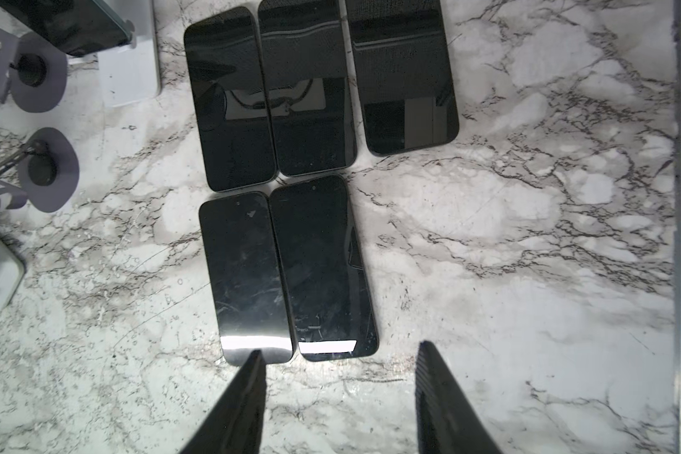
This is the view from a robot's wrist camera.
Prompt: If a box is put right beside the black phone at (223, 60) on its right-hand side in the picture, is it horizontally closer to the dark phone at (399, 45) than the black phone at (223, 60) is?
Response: yes

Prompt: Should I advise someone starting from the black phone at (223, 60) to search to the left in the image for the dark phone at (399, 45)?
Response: no

